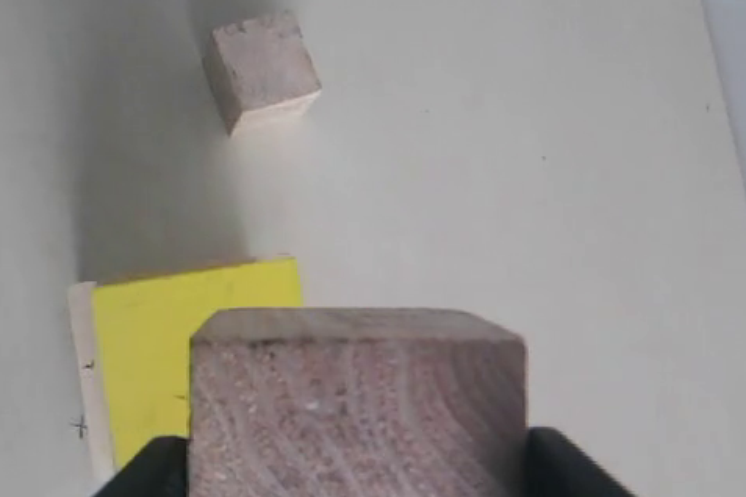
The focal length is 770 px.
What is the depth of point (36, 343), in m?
0.342
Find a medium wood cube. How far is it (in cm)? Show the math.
Location: (358, 432)
Edges: (190, 493), (518, 493)
Size in pixels = 518 - 190 = 328 px
Actual size: about 4.5 cm
Distance = focal length * actual size / size in pixels = 770 * 4.5 / 328 = 10.6 cm
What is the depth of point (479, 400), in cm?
10.6
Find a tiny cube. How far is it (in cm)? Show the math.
Location: (258, 64)
Edges: (247, 21), (274, 119)
Size in pixels = sqrt((274 - 247)^2 + (119 - 21)^2) = 102 px
Actual size: about 4.4 cm
Distance = focal length * actual size / size in pixels = 770 * 4.4 / 102 = 33.2 cm
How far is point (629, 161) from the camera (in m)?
0.435
